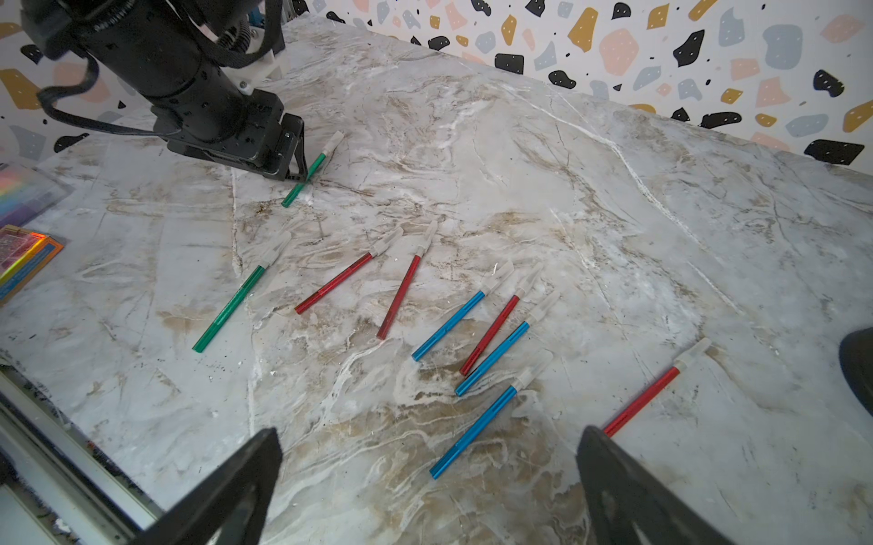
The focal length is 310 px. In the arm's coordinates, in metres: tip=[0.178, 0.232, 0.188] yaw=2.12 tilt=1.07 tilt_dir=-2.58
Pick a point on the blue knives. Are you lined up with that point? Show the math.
Blue knives: pixel (471, 432)
Going straight down, the gripper lands at: (436, 477)
Offset right in the image ≈ 0.029 m
Offset up in the image ≈ 0.029 m
Image right, in the arm's axes = (cos(yaw), sin(yaw)) = (cos(2.12), sin(2.12)) = (-0.522, 0.853)
Image up, in the arm's axes = (-sin(yaw), cos(yaw)) = (-0.853, -0.522)
Move = offset right × image right + offset up × image up = 0.029 × (-0.522, 0.853) + 0.029 × (-0.853, -0.522) = (-0.040, 0.010) m
Goal = tip + move = (0.178, 0.232) + (-0.040, 0.010) = (0.138, 0.242) m
Length of the move = √((-0.040)² + 0.010²) = 0.041 m
Lined up (within 0.02 m)? 0.041 ≥ 0.02, so no
